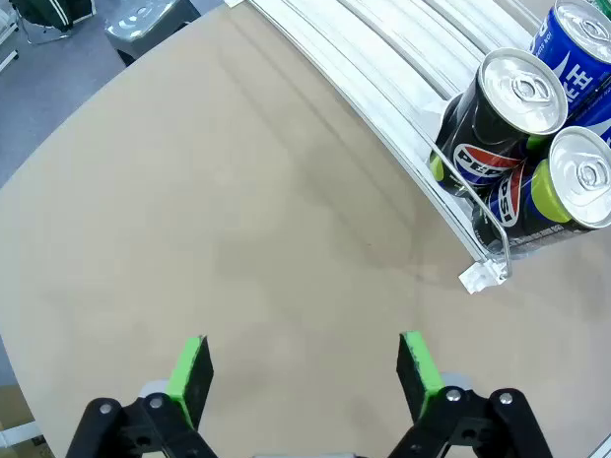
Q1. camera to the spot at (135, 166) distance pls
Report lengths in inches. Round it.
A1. 12in.

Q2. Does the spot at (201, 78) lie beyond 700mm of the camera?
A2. Nope.

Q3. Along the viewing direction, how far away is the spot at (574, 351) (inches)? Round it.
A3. 9in.

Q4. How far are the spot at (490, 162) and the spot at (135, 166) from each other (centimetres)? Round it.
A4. 29cm.

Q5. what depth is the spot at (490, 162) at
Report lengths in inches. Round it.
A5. 7in.

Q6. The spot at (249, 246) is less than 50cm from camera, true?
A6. Yep.

